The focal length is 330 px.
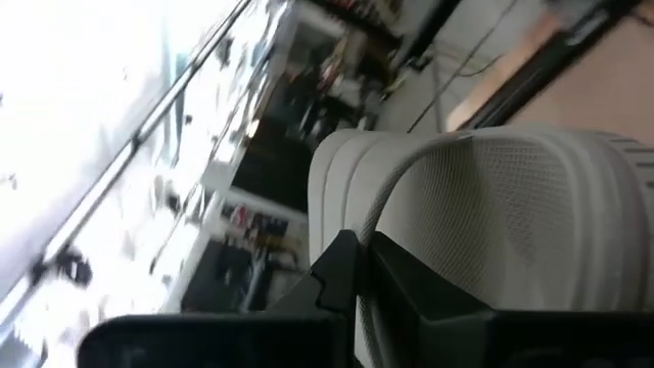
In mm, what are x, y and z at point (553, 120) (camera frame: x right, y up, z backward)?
(338, 102, -497)

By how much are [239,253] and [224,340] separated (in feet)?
10.931

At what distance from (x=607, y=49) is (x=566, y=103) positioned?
80mm

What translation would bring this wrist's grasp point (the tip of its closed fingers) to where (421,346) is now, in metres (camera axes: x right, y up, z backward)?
(0.006, -0.008, 0.053)

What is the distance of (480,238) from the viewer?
12.2 cm

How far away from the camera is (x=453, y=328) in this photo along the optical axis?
45 millimetres

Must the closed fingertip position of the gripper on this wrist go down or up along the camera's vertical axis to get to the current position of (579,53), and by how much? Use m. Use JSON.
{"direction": "up", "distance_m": 0.219}

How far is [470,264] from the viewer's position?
0.415 ft

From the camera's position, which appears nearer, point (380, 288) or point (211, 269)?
point (380, 288)

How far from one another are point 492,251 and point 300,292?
0.274ft

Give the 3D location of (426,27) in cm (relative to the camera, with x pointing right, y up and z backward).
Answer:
(24.6, 40.7, -83.6)

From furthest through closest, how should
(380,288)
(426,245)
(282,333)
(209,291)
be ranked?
(209,291), (426,245), (380,288), (282,333)

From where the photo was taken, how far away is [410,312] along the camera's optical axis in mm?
61

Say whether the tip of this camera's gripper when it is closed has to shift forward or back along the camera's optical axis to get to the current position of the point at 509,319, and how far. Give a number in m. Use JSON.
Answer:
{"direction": "back", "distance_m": 0.074}

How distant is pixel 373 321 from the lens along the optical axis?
8.9 centimetres

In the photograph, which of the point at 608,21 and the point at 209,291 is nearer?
the point at 608,21

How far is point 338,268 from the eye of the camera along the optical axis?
7.6 centimetres

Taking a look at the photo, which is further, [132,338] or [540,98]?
[540,98]

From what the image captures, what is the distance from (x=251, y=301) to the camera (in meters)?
3.011

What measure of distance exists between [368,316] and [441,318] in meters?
0.040

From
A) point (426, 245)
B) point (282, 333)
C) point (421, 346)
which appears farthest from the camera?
point (426, 245)

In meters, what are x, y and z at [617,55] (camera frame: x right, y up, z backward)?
(0.376, 0.172, -0.429)

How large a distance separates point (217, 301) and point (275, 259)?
64.7cm

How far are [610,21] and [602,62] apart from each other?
6.5 cm

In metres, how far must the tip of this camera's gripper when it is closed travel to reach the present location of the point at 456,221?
0.044

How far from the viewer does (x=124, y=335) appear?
0.036 meters

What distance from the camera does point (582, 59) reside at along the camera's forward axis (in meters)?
0.481
